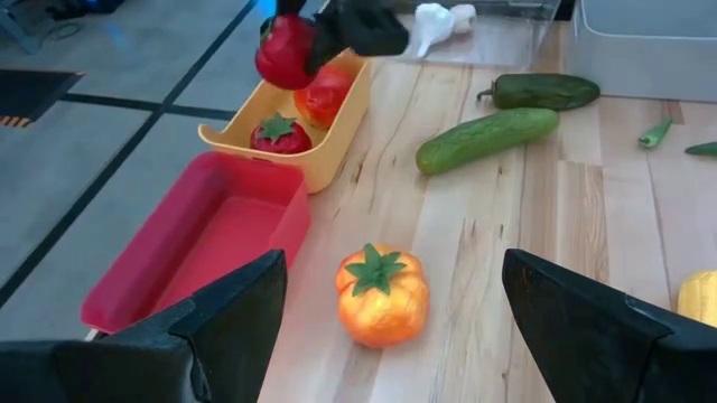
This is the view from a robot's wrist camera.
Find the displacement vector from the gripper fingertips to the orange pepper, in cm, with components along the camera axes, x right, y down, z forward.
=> [0.5, 4.0, 15.7]
